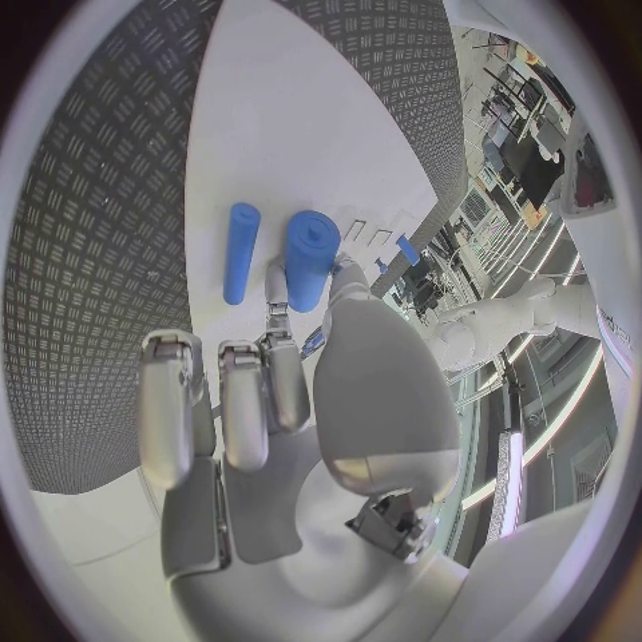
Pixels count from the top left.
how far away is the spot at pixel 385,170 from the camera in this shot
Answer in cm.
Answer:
12.4
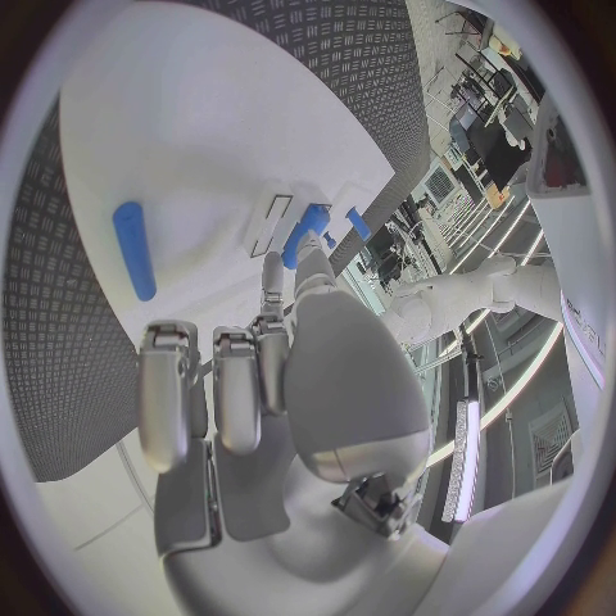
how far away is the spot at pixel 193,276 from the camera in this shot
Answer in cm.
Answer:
12.4
